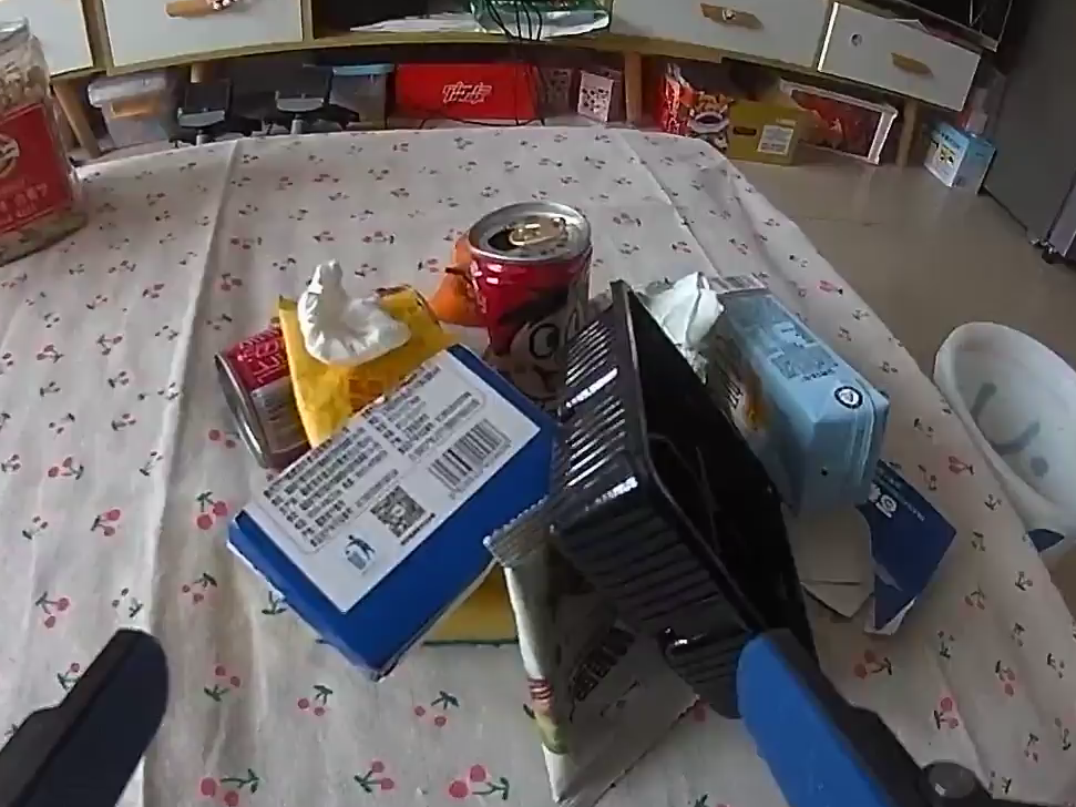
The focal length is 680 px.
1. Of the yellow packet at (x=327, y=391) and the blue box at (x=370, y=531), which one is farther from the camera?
The yellow packet.
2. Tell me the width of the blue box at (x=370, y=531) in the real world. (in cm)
~5.7 cm.
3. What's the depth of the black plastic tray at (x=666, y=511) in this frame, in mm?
~141 mm.
